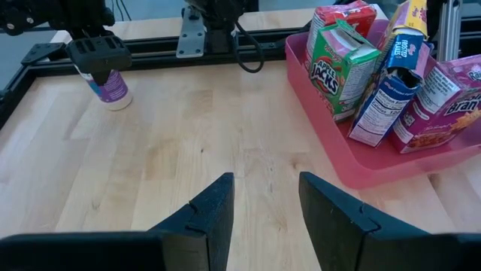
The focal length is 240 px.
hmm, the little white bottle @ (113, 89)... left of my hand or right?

left

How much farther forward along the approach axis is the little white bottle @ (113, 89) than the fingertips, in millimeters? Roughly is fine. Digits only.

258

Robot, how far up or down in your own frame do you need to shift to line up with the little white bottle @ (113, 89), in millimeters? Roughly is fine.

up: 2

